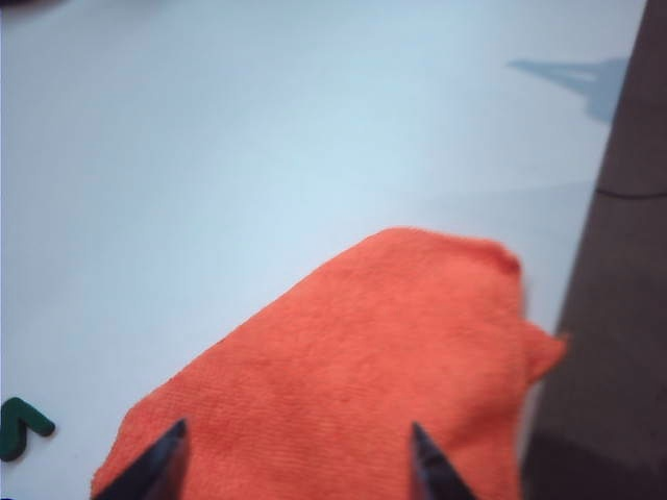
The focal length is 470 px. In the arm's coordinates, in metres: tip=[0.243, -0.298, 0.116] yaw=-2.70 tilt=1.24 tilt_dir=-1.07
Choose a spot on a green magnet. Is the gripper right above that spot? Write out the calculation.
Green magnet: pixel (21, 427)
Where the gripper would land: below the image
Gap right in the image ≈ -0.132 m
Gap up in the image ≈ 0.036 m
Image right, in the arm's axes = (cos(yaw), sin(yaw)) = (cos(-2.70), sin(-2.70)) = (-0.904, -0.427)
Image up, in the arm's axes = (-sin(yaw), cos(yaw)) = (0.427, -0.904)
Move = gap right × image right + gap up × image up = -0.132 × (-0.904, -0.427) + 0.036 × (0.427, -0.904) = (0.135, 0.024) m
Goal = tip + move = (0.243, -0.298) + (0.135, 0.024) = (0.378, -0.274) m
Distance to move = √(0.135² + 0.024²) = 0.137 m
Lined up (within 0.02 m)? 0.137 ≥ 0.02, so no
